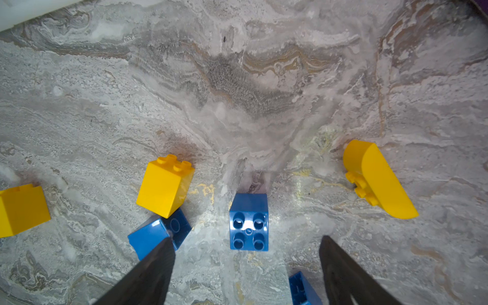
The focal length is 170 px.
Question: If this photo were mirrored by mistake, on which side of the blue lego near 248,213 would the yellow lego near 370,173 appear, left or right?
[1] left
[2] right
Answer: [1] left

Question: A gripper heading camera-left to come level with the blue brick near 304,294 halts here. Which error is this, overshot or stopped short?
[1] stopped short
[2] overshot
Answer: [2] overshot

Question: If a scanner bar swept this photo starting at its right side, which would it pass over sooner, the yellow lego near 370,173 or the blue lego near 248,213?
[1] the yellow lego
[2] the blue lego
Answer: [1] the yellow lego

Question: After mirroring the image top-to-bottom, on which side of the gripper, left or right, would the blue brick near 304,294 sit?
[1] right
[2] left
Answer: [1] right

